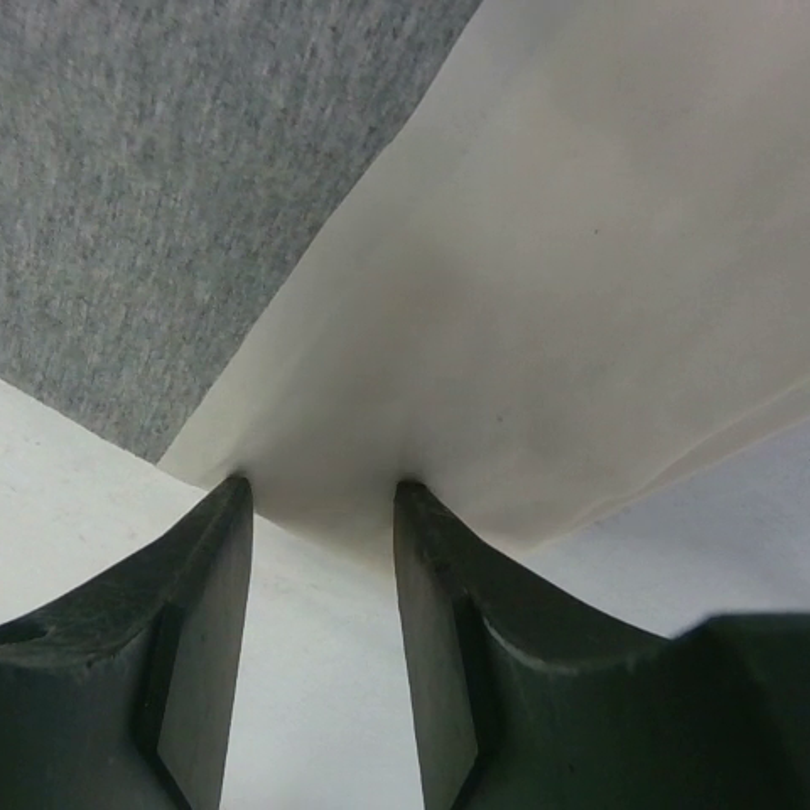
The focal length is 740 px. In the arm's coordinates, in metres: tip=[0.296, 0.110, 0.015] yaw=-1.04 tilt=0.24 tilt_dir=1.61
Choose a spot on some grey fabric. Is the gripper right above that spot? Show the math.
Grey fabric: at (64, 169)
Going straight down, the gripper lands at: (324, 482)
Error right in the picture ~ -0.040 m
Error up in the picture ~ 0.065 m
Picture right, in the arm's axes = (cos(yaw), sin(yaw)) = (cos(-1.04), sin(-1.04)) = (0.506, -0.862)
Picture up, in the arm's axes = (-sin(yaw), cos(yaw)) = (0.862, 0.506)
Move = error right * picture right + error up * picture up = -0.040 * (0.506, -0.862) + 0.065 * (0.862, 0.506) = (0.036, 0.067) m
Target = tip + move = (0.296, 0.110) + (0.036, 0.067) = (0.332, 0.177) m
Distance to move = sqrt(0.036**2 + 0.067**2) = 0.076 m
Lined up (within 0.02 m)? 0.076 >= 0.02, so no
